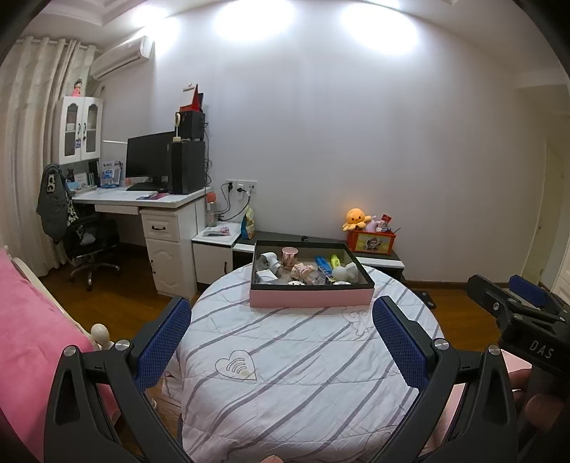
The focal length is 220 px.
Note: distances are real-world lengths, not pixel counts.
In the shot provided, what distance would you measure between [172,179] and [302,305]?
128.0 centimetres

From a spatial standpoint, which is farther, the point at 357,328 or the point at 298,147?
the point at 298,147

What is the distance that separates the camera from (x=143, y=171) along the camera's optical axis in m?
1.515

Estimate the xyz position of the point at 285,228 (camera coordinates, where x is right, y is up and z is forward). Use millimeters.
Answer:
(44, 41, 1718)

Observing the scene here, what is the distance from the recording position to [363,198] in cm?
156.2

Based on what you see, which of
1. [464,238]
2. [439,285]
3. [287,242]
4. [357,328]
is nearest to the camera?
[357,328]

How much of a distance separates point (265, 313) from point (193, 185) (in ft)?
4.187

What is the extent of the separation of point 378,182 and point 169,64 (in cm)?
207.4

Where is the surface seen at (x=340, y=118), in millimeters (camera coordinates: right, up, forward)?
(441, 838, 1384)

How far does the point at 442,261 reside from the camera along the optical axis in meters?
1.630

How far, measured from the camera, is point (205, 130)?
4.963ft

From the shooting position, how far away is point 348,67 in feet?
4.044

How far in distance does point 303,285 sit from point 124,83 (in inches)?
98.75

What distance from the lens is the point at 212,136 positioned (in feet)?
5.036

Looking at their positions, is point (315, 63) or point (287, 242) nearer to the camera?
point (287, 242)

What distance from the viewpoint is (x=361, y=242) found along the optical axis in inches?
57.39

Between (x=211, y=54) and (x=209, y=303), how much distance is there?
1.884m

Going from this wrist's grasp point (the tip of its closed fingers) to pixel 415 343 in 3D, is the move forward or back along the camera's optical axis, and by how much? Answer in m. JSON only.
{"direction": "back", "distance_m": 0.064}

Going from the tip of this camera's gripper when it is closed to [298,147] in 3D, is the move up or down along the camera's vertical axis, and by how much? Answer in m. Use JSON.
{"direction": "up", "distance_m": 0.657}

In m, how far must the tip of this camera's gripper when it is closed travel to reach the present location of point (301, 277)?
0.406

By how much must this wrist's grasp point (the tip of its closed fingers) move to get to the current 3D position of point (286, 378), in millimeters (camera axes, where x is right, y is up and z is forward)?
(11, -187, 156)

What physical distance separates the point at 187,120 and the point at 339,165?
112.1 cm

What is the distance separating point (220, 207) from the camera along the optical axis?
170.9 cm

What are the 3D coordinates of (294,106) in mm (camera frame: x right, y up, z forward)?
(105, 925, 1397)

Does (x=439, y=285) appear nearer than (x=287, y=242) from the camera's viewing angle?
No

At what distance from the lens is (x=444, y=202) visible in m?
1.462

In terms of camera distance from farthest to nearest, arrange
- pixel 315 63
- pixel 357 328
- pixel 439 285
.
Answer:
pixel 439 285
pixel 315 63
pixel 357 328
